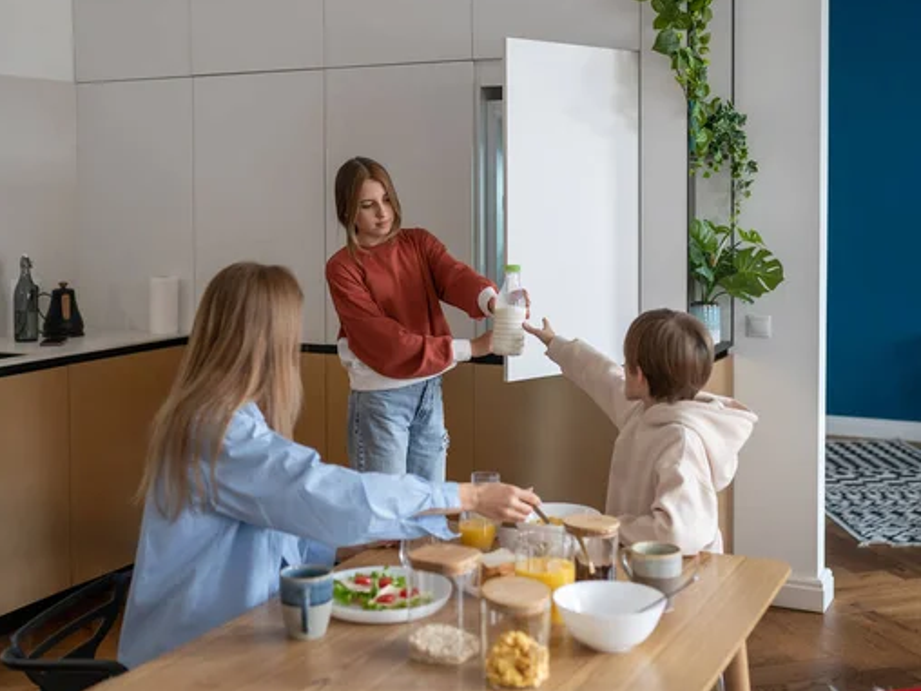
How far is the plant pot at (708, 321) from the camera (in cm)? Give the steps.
Edges: (691, 303), (721, 341)
Actual size ≈ 15.2 cm
Size in pixels = √((721 - 691)² + (341 - 303)²) = 48 px
Focal length ≈ 1290 px
Depth = focal length × actual size / size in pixels = 1290 × 15.2 / 48 = 408.5 cm
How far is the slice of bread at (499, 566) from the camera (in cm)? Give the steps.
Edges: (480, 566), (515, 566)
Actual size ≈ 5.4 cm
Size in pixels = 515 - 480 = 35 px
Depth = focal length × actual size / size in pixels = 1290 × 5.4 / 35 = 199.0 cm
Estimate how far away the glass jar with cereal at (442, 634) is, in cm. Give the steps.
Edges: (446, 542), (446, 665)
Actual size ≈ 18.5 cm
Size in pixels = 665 - 542 = 123 px
Depth = focal length × actual size / size in pixels = 1290 × 18.5 / 123 = 194.0 cm
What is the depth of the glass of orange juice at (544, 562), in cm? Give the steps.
Edges: (553, 524), (553, 593)
Actual size ≈ 10.7 cm
Size in pixels = 593 - 524 = 69 px
Depth = focal length × actual size / size in pixels = 1290 × 10.7 / 69 = 200.0 cm
